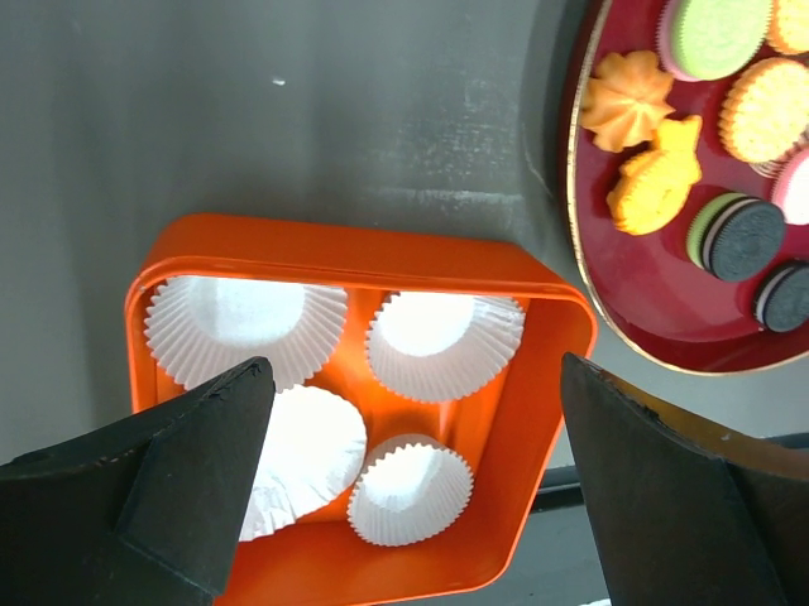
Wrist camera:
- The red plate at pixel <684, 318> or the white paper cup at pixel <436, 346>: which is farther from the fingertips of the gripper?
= red plate
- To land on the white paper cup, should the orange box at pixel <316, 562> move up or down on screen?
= up
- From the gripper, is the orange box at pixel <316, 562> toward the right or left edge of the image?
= left
